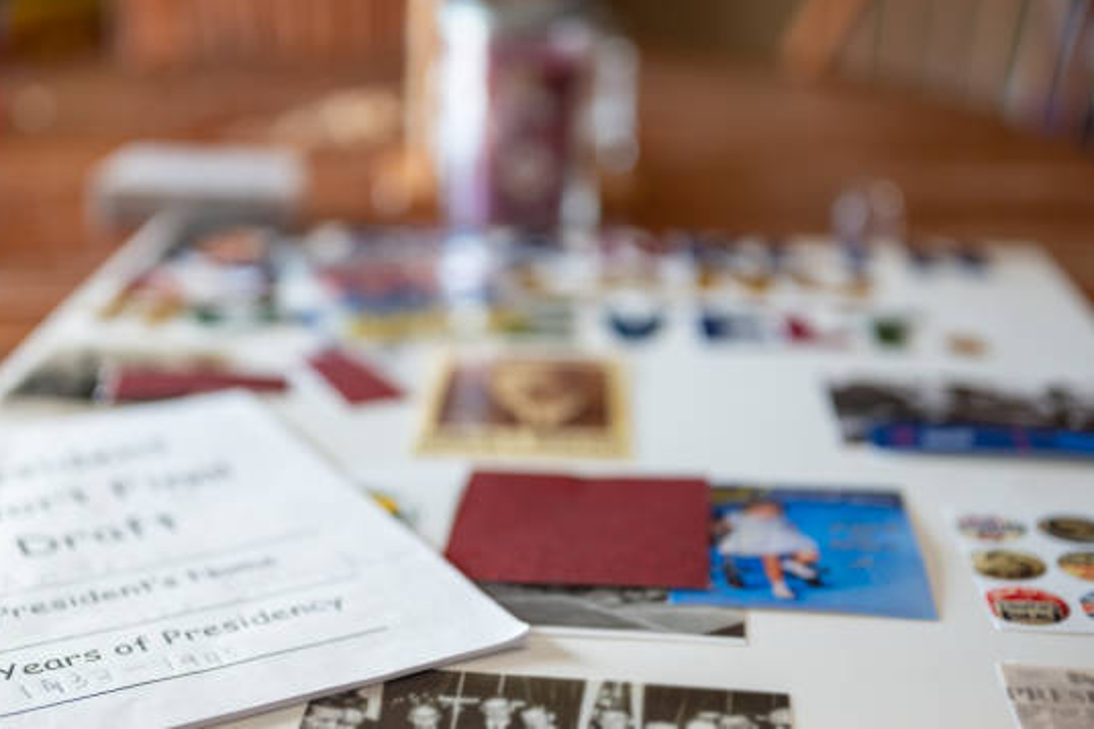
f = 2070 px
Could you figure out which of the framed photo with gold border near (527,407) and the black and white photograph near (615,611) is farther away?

framed photo with gold border

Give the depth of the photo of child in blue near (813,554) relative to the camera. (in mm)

944

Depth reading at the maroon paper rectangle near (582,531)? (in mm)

969

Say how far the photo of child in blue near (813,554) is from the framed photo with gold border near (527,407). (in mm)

228

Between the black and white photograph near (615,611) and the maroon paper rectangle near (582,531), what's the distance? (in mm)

75

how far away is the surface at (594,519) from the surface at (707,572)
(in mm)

73

